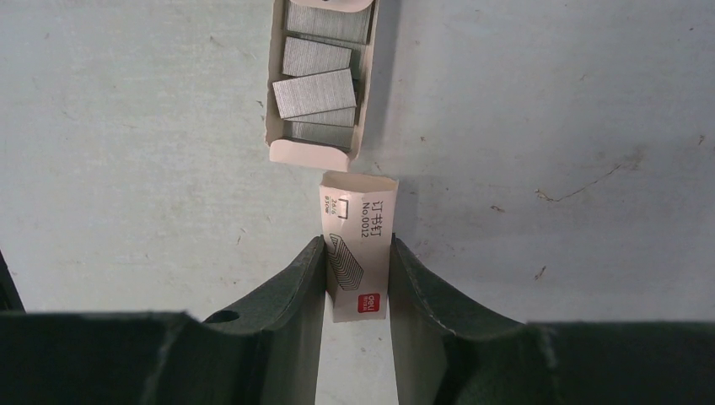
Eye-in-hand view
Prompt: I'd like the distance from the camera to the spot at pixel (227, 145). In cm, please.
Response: 14.1

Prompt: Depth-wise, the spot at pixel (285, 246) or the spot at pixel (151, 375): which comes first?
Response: spot at pixel (151, 375)

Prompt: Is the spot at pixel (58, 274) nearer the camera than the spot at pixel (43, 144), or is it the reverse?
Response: spot at pixel (43, 144)

